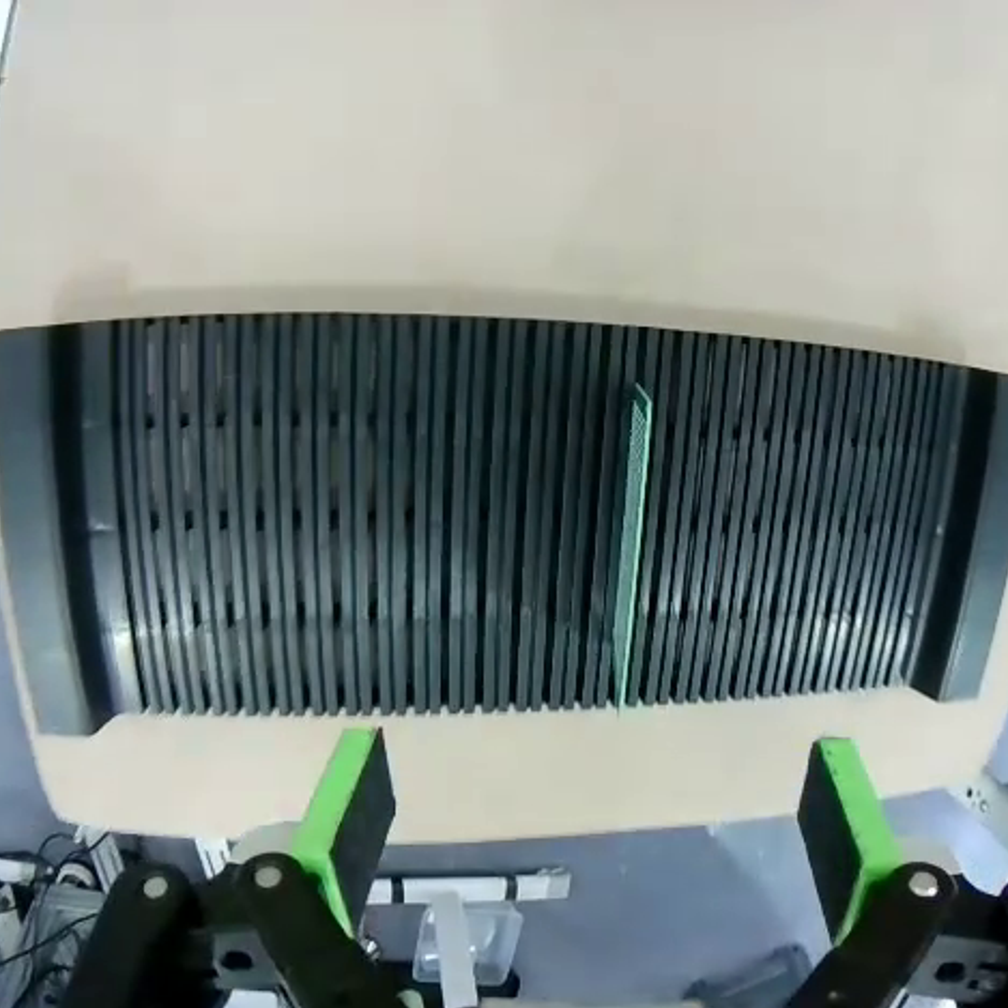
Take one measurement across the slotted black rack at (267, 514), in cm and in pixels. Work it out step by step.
Physical size ≈ 17.5 cm
Opposite edges: (510, 321), (526, 708)
Size in pixels = √((526 - 510)² + (708 - 321)²) = 387 px
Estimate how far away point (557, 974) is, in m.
1.663
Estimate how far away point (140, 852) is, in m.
1.287
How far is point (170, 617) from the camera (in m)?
0.303
